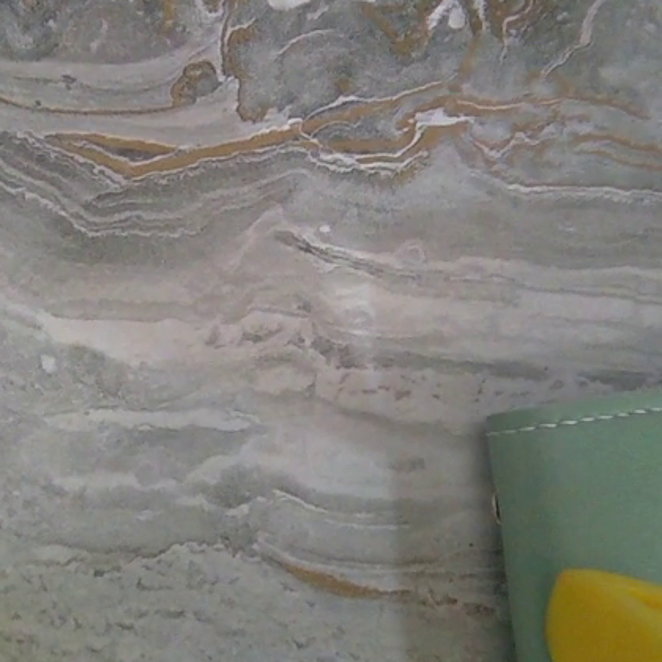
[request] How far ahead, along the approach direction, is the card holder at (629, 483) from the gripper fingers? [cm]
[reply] Still 1.2 cm.
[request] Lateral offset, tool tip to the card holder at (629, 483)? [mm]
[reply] Estimate: 60 mm to the right.
